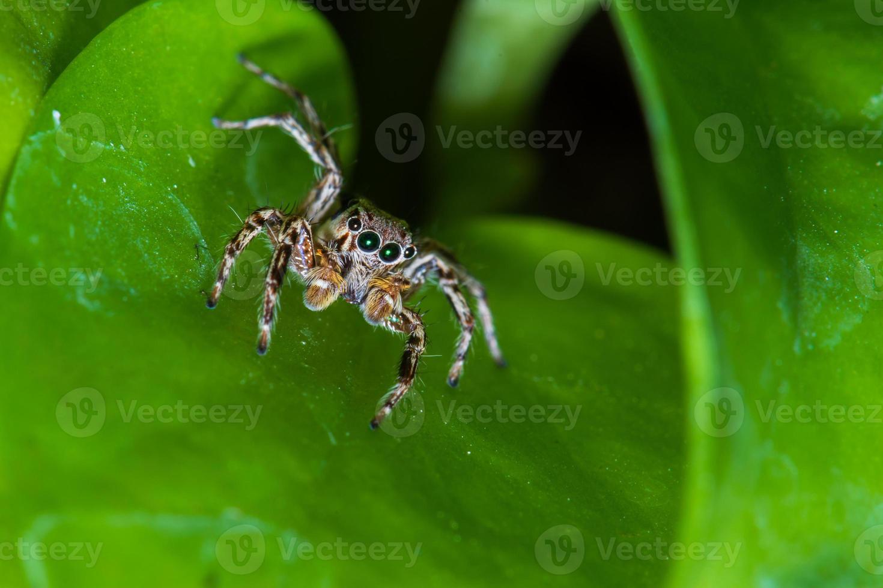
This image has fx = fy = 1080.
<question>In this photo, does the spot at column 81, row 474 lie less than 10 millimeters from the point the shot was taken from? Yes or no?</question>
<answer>no</answer>
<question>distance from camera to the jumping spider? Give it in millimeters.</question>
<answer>44 millimeters</answer>
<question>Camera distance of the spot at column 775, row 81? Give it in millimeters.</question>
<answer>32 millimeters</answer>
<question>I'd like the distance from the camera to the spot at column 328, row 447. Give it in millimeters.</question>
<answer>30 millimeters</answer>
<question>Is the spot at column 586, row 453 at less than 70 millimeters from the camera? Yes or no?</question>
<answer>yes</answer>
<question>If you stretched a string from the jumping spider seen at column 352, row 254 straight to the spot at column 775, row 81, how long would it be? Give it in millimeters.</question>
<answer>19 millimeters</answer>
